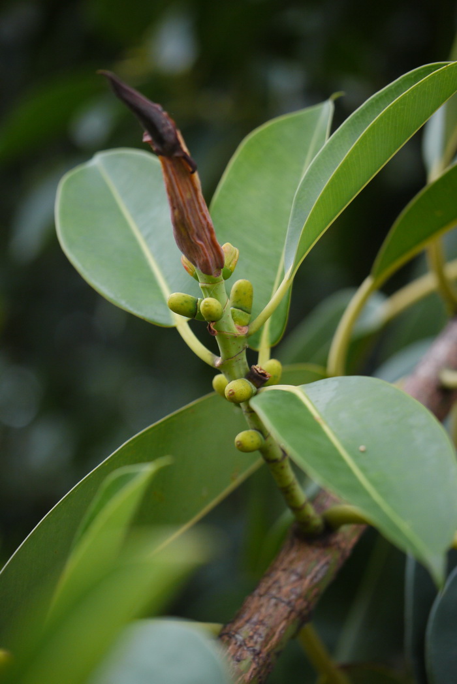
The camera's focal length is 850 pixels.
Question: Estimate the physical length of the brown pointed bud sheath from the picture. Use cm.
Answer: Approximately 7.7 cm.

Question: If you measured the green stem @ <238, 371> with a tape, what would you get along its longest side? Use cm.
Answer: Approximately 10.7 cm.

